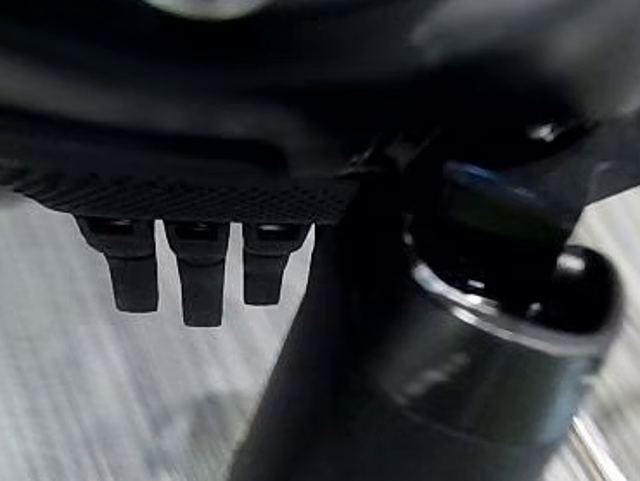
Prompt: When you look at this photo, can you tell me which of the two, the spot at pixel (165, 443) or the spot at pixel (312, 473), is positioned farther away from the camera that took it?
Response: the spot at pixel (165, 443)

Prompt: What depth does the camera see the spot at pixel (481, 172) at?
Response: 6 centimeters

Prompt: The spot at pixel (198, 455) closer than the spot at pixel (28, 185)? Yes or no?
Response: no

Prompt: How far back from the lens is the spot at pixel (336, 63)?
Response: 5 centimeters

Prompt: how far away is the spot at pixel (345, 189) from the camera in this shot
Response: 7 centimeters

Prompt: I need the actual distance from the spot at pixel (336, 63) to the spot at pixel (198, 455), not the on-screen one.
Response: 56 centimeters

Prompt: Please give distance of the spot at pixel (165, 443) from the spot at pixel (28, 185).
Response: 53 centimeters

